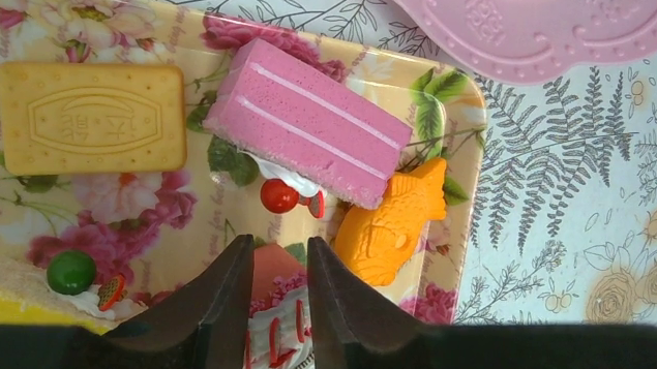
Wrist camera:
Question: Would 'it's to the left of the pink-red cake at <287, 114>' be a correct hint for locating the yellow biscuit at <92, 116> in this photo?
[A] yes [B] no
Answer: [A]

Question: Were the yellow biscuit at <92, 116> and the pink-red cake at <287, 114> swapped, would the camera then see the yellow biscuit at <92, 116> to the left or right of the pink-red cake at <287, 114>?
[A] right [B] left
Answer: [A]

